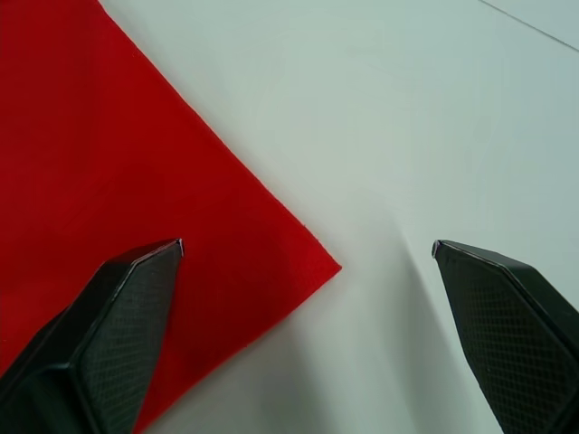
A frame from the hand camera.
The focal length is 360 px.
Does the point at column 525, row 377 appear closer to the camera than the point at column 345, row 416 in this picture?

Yes

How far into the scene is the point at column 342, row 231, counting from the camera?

Roughly 12 cm

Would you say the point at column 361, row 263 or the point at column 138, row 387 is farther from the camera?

The point at column 361, row 263

